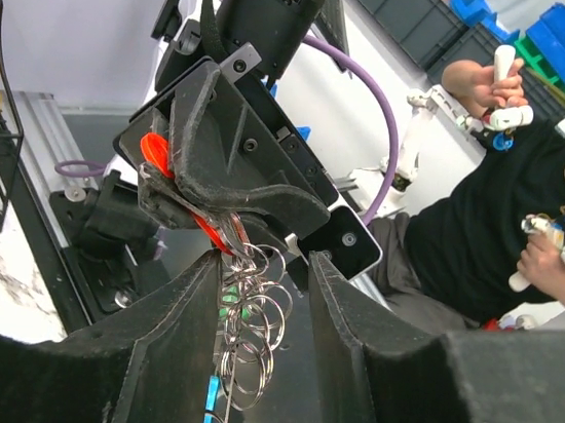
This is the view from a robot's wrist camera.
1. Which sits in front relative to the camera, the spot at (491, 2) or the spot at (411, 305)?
the spot at (411, 305)
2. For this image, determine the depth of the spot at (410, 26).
about 206.5 cm
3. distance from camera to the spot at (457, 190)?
about 105.2 cm
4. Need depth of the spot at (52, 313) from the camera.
about 49.2 cm
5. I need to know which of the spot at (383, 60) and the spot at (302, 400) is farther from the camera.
the spot at (383, 60)
